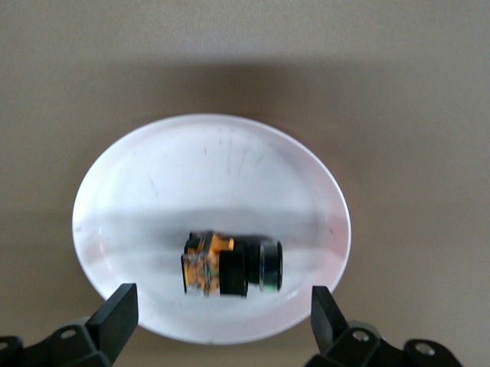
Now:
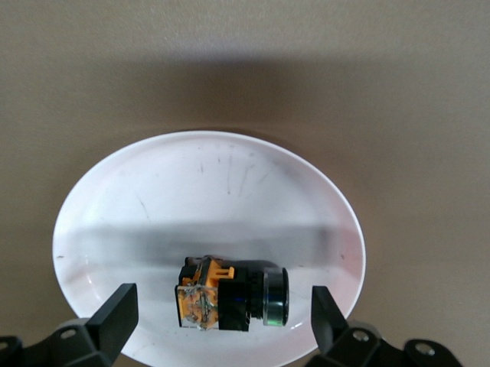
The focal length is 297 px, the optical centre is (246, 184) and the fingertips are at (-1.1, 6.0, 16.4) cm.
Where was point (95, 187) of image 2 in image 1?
[110, 167]
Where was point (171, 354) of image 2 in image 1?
[176, 321]
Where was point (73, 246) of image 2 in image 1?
[90, 222]
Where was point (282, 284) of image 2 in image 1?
[276, 255]
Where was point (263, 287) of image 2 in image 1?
[260, 258]
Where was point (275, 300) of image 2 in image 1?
[270, 269]
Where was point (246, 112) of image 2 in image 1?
[245, 98]
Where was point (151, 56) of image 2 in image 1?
[161, 49]
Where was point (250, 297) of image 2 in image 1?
[248, 266]
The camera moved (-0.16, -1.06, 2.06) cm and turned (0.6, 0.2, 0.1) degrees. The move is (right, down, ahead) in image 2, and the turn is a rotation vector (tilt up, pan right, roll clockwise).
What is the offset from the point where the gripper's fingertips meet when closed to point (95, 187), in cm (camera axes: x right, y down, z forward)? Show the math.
Match in image 1: (110, 167)
Lens distortion: small
Without the rotation = (110, 167) rotated by (-0.6, -0.2, -0.1) degrees = (109, 170)
Shift in y = 170 − 187 = -17 px
Pixels from centre = 170 − 184 = -14 px
Depth = (focal length × move down − pixels from centre × move ahead) / shift = (297 × (-1.06) − (-14) × 2.06) / (-17) = (-314.82 − (-28.84)) / (-17) = -285.98 / (-17) = 16.8 cm
Right of the camera = (x − centre x) × depth / focal length = (95 − 246) × 16.8 / 297 = -8.5 cm
Down from the camera = (y − centre y) × depth / focal length = (187 − 184) × 16.8 / 297 = 0.2 cm
Offset = (right, down, depth) − fingertips = (-8.5, 0.2, 16.8) − (-1.1, 6.0, 16.4) = (-7.4, -5.8, 0.4) cm
Is that point where the fingertips would close? no
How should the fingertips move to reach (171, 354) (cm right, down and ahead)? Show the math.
Match in image 1: (176, 321)
Lens distortion: small
Without the rotation = (176, 321) rotated by (-0.6, -0.2, -0.1) degrees = (175, 325)
Shift in y = 325 − 354 = -29 px
Pixels from centre = 325 − 184 = 141 px
Depth = (focal length × move down − pixels from centre × move ahead) / shift = (297 × (-1.06) − 141 × 2.06) / (-29) = (-314.82 − 290.46) / (-29) = -605.28 / (-29) = 20.9 cm
Right of the camera ≈ -5.4 cm
Down from the camera ≈ 12.1 cm
Offset = (right, down, depth) − fingertips = (-5.4, 12.1, 20.9) − (-1.1, 6.0, 16.4) = (-4.3, 6.1, 4.5) cm
Is that point where the fingertips would close? no
